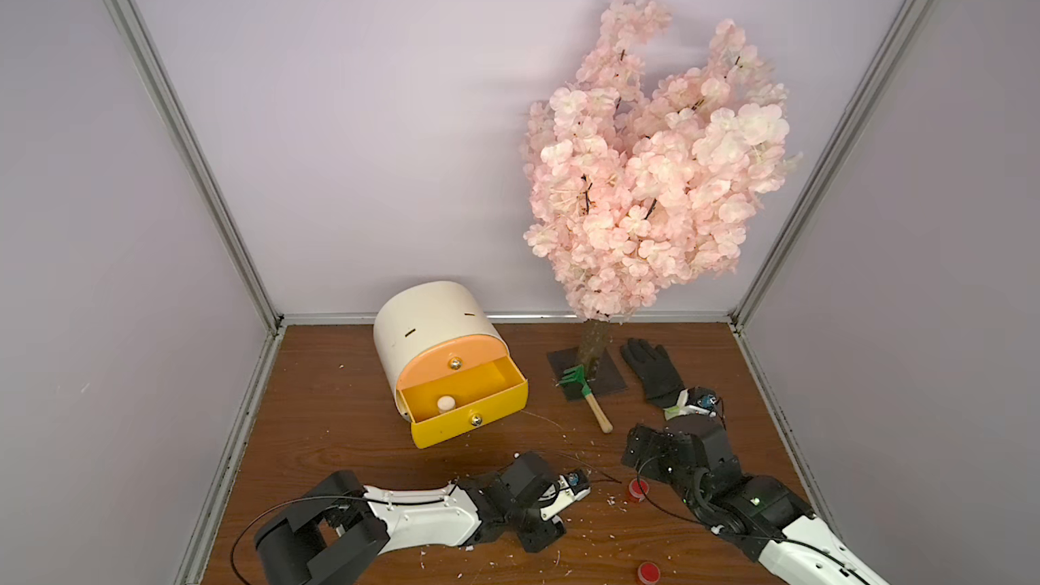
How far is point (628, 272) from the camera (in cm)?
67.8
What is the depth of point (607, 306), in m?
0.83
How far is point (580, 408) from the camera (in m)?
1.06
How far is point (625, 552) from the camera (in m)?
0.86
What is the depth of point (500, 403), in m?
0.86
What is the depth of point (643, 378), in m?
1.10
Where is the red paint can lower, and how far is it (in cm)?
(649, 572), 81.4 cm
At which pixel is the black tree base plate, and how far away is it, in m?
(605, 378), 1.105 m
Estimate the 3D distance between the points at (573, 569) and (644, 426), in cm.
30.8
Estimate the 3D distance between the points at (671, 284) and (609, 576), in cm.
50.3
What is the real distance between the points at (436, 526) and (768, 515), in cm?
35.8
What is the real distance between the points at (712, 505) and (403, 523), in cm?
34.6
